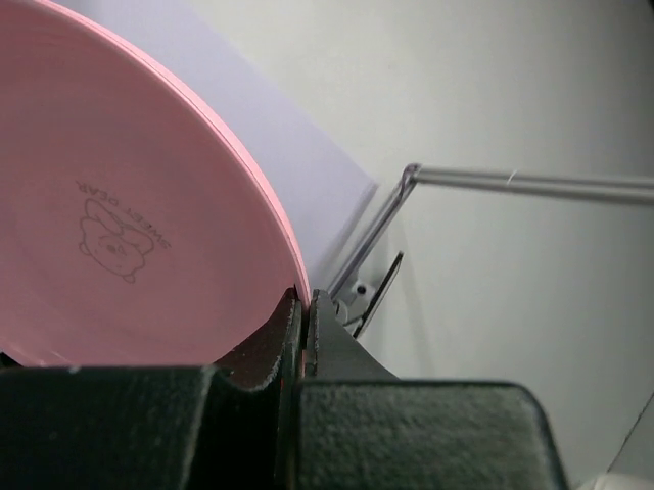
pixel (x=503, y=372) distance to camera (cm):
137
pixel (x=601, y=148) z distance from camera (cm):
145
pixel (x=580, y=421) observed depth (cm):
165
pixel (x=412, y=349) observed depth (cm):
117
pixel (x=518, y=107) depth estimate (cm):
122
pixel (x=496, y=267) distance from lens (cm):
129
